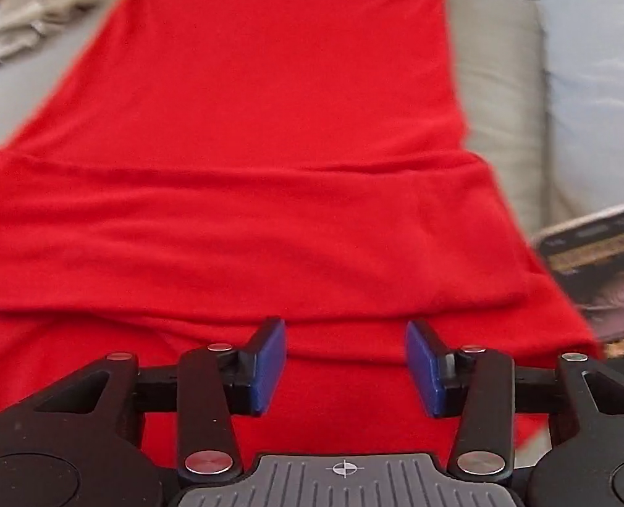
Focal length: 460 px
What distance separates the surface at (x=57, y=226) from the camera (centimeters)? 24.8 cm
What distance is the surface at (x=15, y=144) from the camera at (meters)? 0.329 m
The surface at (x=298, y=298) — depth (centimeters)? 20.2 cm
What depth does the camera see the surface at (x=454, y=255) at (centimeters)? 20.0 cm
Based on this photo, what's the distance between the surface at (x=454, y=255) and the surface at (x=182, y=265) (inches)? 5.1 in
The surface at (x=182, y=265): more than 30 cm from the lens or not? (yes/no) no
